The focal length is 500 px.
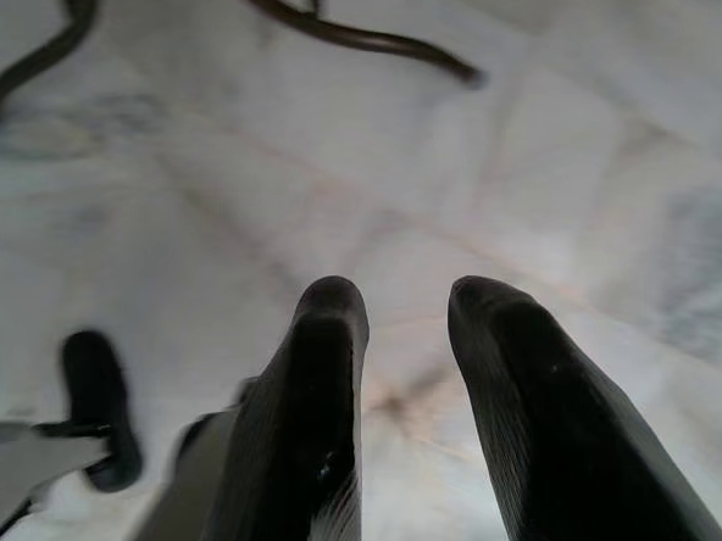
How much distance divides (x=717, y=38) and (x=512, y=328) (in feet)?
3.388

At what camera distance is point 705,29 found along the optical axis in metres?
0.827

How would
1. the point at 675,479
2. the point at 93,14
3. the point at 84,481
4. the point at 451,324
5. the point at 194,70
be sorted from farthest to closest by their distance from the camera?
the point at 194,70, the point at 84,481, the point at 93,14, the point at 451,324, the point at 675,479

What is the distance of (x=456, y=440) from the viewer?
0.618 meters

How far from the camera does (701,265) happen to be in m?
0.652

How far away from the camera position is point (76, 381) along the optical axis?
1.954 ft

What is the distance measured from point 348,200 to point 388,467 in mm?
340

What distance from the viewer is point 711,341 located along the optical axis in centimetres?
63.1

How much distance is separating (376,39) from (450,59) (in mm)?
126

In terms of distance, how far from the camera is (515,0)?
781 mm

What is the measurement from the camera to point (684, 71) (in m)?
0.813

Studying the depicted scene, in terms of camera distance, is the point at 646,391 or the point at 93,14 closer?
the point at 93,14

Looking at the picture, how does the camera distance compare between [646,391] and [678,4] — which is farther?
[678,4]

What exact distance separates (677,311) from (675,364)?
68mm

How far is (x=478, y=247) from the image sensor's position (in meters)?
0.630

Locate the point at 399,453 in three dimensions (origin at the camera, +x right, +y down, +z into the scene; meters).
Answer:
(0.048, 0.228, 0.616)

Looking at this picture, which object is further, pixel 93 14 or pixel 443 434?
pixel 443 434

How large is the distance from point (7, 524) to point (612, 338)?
666mm

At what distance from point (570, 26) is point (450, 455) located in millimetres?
690

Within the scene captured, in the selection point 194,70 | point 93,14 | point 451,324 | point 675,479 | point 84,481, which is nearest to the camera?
point 675,479

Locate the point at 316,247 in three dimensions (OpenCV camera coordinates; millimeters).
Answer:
(-57, -29, 629)

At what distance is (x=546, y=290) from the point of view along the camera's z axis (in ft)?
2.067

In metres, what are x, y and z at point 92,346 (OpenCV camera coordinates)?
(-0.338, 0.096, 0.615)
